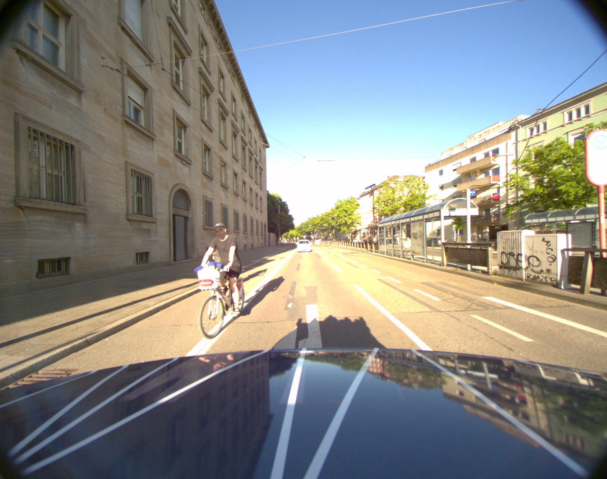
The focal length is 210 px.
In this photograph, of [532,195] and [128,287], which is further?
[532,195]

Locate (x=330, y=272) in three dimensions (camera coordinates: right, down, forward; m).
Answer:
(1.26, 1.49, 10.36)

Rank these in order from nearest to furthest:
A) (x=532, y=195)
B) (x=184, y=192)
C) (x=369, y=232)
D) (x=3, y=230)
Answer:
(x=3, y=230) < (x=184, y=192) < (x=532, y=195) < (x=369, y=232)

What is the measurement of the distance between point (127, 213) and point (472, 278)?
13490 millimetres

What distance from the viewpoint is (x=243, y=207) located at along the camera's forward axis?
1005 inches

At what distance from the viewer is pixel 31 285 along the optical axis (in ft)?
18.9

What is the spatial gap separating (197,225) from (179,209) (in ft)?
6.12

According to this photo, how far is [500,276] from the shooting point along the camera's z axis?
6.77 meters

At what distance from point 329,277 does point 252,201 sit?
23833 mm

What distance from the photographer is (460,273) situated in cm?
813

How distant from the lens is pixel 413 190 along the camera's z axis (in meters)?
39.4

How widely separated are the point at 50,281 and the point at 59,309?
2311 mm

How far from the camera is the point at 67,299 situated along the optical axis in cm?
578

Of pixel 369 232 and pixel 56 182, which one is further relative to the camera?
pixel 369 232

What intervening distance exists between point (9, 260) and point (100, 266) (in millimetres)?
2388

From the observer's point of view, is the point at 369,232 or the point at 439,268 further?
the point at 369,232

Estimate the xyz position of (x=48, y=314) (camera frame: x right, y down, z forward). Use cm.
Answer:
(-560, 159, 465)

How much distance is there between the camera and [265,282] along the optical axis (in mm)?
8400

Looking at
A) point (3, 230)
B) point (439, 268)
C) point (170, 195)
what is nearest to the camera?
point (3, 230)

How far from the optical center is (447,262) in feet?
30.7

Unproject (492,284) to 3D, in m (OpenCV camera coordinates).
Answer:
(5.65, 1.28, 6.41)

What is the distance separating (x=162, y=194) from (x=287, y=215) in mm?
49561

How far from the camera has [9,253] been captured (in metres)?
5.36
